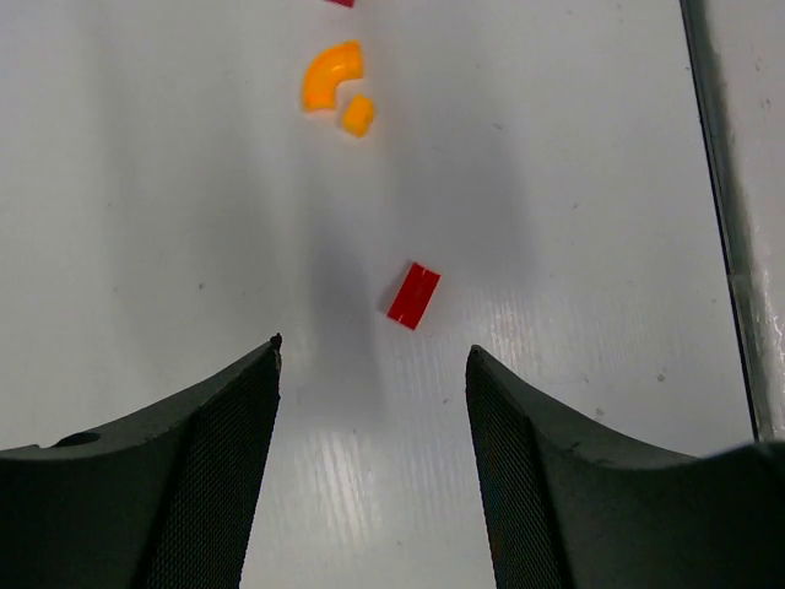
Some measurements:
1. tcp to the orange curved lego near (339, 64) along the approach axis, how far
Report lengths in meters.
0.169 m.
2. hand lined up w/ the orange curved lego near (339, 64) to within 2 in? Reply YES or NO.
YES.
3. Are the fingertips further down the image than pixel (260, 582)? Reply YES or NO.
NO.
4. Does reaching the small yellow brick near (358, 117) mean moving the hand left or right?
Left.
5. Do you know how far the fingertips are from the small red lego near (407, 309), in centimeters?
10.0 cm.
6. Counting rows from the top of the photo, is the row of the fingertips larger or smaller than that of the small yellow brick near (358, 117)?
Larger.
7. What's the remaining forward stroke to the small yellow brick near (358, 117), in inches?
5.5 in.
